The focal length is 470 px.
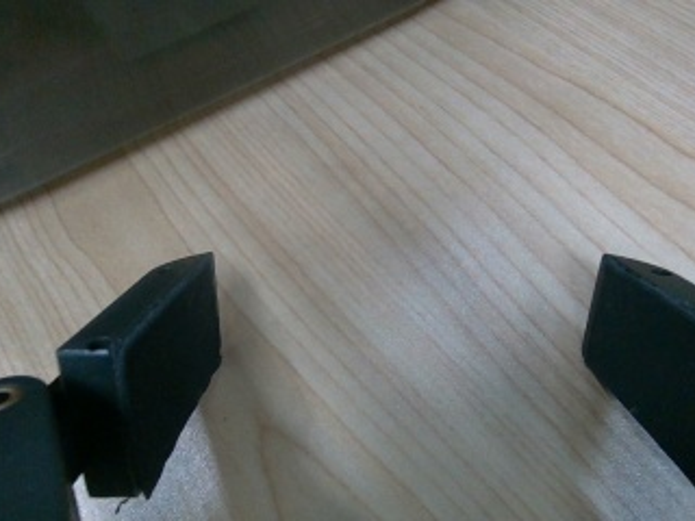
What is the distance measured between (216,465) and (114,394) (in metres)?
0.039

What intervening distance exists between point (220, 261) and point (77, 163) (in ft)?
0.171

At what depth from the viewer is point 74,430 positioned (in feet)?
0.204

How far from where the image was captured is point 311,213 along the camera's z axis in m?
0.119

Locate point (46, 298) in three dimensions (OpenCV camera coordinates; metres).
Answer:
(-0.070, 0.009, 0.110)

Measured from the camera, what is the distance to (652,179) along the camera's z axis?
12.0 centimetres

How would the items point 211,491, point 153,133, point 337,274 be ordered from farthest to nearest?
1. point 153,133
2. point 337,274
3. point 211,491

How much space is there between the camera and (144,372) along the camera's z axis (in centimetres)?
6.5

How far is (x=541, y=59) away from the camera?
14.2 centimetres

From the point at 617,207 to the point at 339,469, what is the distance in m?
0.091

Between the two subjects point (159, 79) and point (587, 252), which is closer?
point (587, 252)

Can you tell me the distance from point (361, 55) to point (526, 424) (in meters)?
0.114

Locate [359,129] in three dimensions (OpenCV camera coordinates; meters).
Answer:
(0.003, -0.037, 0.132)

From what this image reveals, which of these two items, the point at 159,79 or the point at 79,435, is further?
the point at 159,79

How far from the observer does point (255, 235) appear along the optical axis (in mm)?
116

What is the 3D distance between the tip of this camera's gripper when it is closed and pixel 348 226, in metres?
0.019

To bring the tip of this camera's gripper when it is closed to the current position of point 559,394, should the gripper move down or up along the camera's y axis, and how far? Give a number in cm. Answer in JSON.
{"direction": "down", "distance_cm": 2.1}

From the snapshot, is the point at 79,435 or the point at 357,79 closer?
the point at 79,435

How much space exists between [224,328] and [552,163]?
0.305ft

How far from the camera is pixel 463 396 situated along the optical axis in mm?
97

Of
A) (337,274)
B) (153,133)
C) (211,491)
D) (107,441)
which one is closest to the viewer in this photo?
(107,441)

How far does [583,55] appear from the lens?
0.143 metres

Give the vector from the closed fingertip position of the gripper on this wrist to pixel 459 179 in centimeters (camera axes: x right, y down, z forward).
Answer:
(1.8, -2.8, 1.0)

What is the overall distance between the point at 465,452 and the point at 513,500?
1.2 centimetres

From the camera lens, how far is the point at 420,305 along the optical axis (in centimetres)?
10.6

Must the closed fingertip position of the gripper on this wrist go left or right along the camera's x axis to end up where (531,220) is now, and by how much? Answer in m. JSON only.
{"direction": "right", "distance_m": 0.035}

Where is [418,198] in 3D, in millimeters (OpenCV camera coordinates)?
(18, -16, 120)
